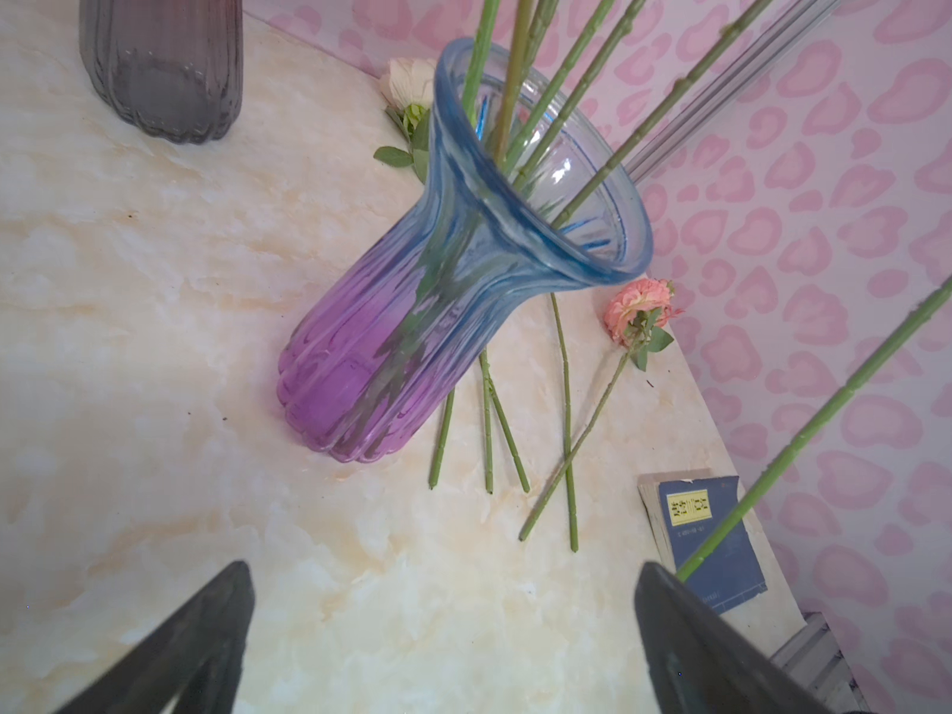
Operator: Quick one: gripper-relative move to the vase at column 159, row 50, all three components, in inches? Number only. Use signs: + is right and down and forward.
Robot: [-7.3, -5.5, +10.7]
